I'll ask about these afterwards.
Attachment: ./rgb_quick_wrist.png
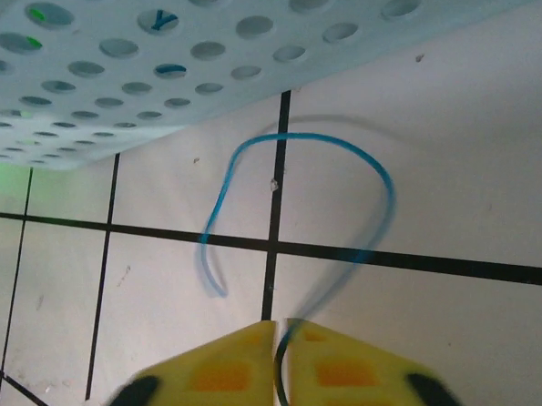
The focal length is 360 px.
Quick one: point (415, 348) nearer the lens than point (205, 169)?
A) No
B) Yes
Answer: B)
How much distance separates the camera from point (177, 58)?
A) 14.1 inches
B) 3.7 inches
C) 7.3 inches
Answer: B)
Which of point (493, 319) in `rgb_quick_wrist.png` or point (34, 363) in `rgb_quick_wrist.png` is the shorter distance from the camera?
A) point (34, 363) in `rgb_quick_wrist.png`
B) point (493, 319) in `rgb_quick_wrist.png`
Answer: B)
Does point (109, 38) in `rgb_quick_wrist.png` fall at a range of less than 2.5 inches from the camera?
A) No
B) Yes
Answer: A)
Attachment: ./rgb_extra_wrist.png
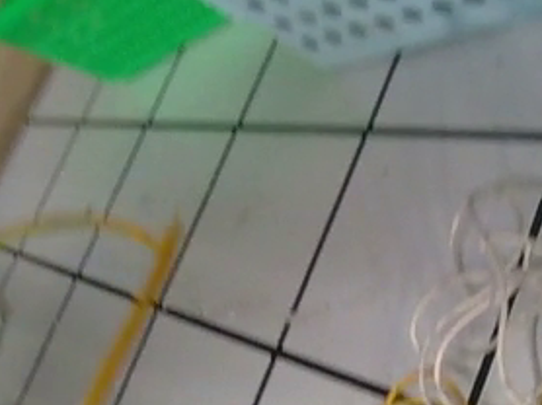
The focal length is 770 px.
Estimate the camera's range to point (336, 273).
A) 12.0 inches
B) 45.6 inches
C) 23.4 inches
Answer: A)
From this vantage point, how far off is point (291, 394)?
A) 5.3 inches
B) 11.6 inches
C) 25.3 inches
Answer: B)
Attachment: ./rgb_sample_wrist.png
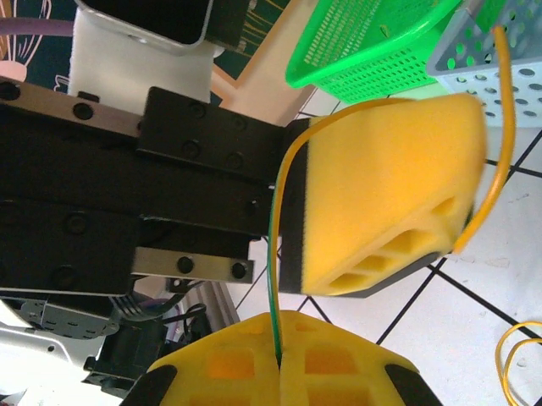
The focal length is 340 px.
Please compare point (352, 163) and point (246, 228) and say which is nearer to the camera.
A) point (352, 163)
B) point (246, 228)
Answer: A)
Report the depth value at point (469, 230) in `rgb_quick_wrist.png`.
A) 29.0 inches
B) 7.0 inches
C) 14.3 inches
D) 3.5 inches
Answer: D)
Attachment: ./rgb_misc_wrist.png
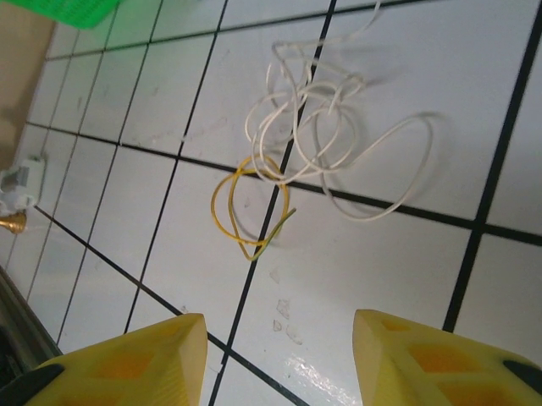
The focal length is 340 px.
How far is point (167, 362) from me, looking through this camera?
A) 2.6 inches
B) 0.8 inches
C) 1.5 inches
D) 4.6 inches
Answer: A)
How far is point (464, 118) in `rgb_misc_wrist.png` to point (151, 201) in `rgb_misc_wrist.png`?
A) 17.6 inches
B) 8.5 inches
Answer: B)
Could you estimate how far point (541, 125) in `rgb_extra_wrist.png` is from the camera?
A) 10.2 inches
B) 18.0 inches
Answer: A)
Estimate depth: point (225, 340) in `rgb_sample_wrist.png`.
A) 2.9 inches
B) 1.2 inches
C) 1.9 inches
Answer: A)
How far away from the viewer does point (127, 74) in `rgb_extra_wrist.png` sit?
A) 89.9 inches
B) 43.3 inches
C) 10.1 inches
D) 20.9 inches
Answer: D)
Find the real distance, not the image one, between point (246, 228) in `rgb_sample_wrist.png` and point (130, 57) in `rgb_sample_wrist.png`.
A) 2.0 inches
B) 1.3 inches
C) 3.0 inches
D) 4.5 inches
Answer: C)
